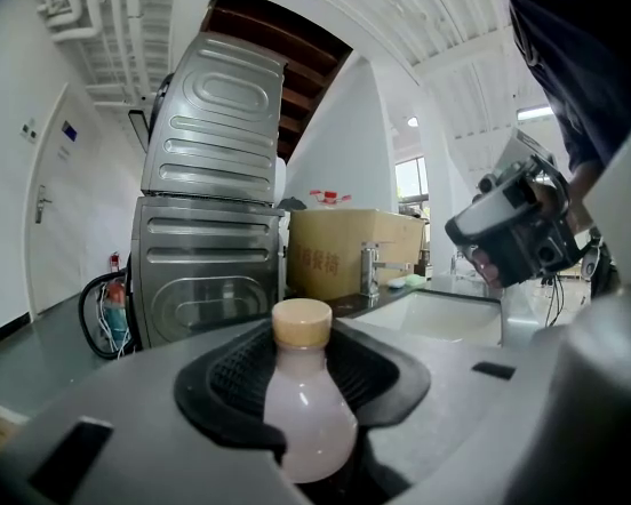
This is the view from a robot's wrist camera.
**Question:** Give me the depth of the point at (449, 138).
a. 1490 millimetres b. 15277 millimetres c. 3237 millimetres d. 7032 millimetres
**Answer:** a

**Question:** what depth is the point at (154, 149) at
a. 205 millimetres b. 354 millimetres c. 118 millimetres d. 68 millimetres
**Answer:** b

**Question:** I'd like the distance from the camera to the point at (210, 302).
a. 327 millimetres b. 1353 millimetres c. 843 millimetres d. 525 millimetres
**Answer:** d

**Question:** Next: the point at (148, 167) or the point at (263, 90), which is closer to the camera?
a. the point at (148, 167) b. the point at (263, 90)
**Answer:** a

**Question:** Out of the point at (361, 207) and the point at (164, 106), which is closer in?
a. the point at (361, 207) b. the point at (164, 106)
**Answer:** b

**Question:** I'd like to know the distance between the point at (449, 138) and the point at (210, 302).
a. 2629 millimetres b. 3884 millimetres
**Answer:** a

